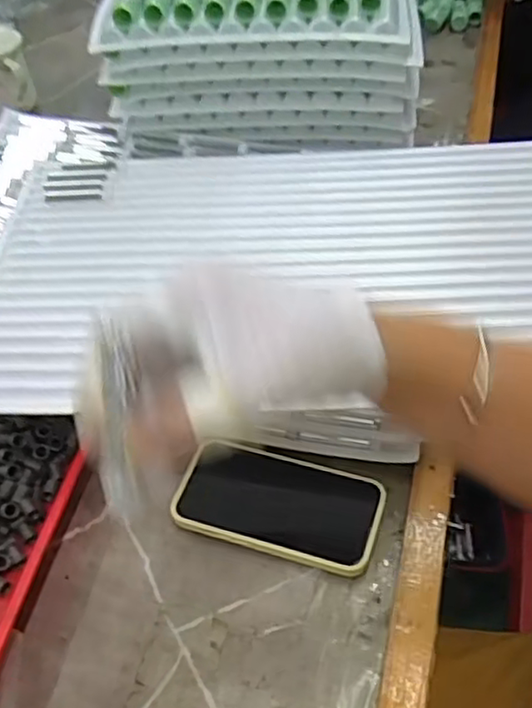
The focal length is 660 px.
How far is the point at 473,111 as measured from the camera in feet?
2.746

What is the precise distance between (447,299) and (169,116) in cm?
37.6

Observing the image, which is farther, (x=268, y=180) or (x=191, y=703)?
(x=268, y=180)

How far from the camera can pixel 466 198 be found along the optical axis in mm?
593

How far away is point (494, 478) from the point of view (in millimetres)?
340

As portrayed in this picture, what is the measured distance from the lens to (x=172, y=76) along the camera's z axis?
67.5cm

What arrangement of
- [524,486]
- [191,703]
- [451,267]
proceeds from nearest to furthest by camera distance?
1. [524,486]
2. [191,703]
3. [451,267]

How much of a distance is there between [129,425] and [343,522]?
35.3 centimetres

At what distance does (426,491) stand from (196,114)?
463mm

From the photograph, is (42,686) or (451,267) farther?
(451,267)

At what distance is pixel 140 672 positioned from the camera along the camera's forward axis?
42.7cm

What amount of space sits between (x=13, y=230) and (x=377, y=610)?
1.448 feet

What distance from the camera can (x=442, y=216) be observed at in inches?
22.90

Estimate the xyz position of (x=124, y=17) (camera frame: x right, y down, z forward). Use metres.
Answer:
(-0.131, -0.315, 0.649)

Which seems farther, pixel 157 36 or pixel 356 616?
pixel 157 36

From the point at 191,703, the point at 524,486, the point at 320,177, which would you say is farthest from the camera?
the point at 320,177

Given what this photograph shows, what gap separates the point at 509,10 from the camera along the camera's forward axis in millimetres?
1051

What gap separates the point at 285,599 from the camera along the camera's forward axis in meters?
0.449

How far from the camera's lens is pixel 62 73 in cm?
103.7

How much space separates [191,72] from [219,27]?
0.166 feet

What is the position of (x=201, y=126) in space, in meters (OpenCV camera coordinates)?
(-0.066, -0.239, 0.717)

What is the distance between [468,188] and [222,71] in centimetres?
26.8

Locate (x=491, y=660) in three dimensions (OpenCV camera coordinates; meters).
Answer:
(0.167, 0.227, 0.468)
